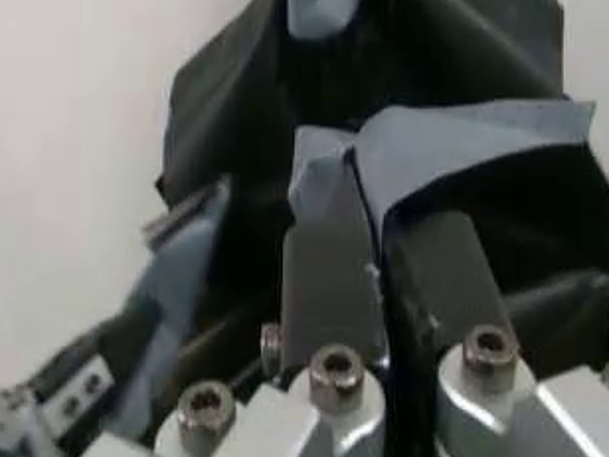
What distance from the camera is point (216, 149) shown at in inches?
17.42

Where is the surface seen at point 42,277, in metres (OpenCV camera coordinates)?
(-0.239, 0.034, 0.586)

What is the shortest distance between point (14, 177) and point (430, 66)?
372mm

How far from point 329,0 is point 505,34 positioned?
0.369ft

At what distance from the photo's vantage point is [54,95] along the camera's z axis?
0.535 metres

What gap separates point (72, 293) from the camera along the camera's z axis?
0.584m

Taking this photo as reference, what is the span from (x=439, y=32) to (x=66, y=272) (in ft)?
1.216

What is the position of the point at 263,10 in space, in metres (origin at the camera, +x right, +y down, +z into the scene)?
(-0.028, -0.109, 0.428)

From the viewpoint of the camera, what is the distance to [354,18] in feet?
1.368

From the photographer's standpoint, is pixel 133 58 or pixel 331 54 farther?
pixel 133 58

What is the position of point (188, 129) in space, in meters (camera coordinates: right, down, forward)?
(-0.081, -0.052, 0.446)

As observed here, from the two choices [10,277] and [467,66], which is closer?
[467,66]

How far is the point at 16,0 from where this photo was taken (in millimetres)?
519

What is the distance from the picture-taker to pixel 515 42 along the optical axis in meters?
0.368

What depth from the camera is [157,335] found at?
27.1 centimetres

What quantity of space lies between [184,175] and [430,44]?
0.583 feet

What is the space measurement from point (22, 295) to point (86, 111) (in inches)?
6.14

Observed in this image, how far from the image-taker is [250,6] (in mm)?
438

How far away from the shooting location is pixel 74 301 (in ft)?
1.919

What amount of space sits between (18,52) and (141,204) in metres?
0.139

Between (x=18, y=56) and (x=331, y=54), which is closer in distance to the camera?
(x=331, y=54)
